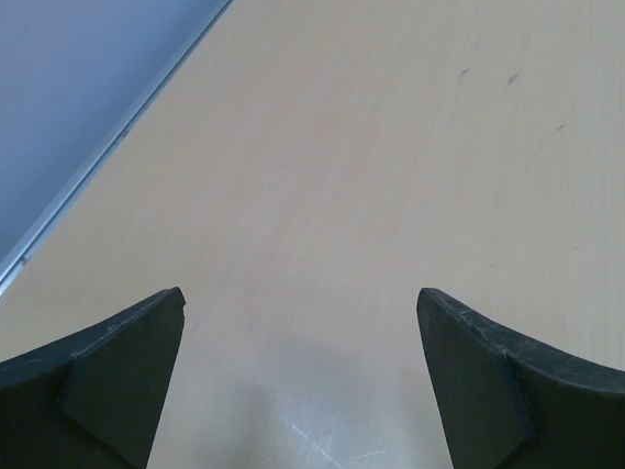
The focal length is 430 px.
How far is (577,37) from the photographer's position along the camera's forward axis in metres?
0.32

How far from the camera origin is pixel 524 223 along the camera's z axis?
23.6 cm

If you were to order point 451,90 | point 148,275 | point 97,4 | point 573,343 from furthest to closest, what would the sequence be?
point 97,4, point 451,90, point 148,275, point 573,343

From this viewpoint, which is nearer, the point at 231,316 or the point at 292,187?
the point at 231,316

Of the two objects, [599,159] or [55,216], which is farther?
[55,216]

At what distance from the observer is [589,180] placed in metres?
0.25

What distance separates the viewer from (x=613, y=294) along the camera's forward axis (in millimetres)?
208

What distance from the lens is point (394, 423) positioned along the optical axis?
0.19 m

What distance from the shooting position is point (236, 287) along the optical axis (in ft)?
0.77

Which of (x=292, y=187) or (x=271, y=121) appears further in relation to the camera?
(x=271, y=121)

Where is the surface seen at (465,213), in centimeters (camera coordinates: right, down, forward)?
(8.7, -1.2, 24.4)

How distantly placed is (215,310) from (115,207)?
107 mm

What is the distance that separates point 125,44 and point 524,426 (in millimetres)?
398

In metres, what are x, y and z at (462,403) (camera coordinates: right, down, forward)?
(0.038, 0.043, 0.106)

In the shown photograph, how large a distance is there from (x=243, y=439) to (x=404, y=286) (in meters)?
0.11

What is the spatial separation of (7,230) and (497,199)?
0.32 m

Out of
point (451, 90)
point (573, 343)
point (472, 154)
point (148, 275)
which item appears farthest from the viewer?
point (451, 90)

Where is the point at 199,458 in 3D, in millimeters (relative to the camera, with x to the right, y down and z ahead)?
(-51, 101, 189)

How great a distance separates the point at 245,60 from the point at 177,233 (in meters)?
0.17

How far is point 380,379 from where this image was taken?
0.20 m

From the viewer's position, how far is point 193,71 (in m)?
0.35

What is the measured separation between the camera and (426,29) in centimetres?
34.4

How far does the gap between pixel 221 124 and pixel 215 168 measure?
4.2cm
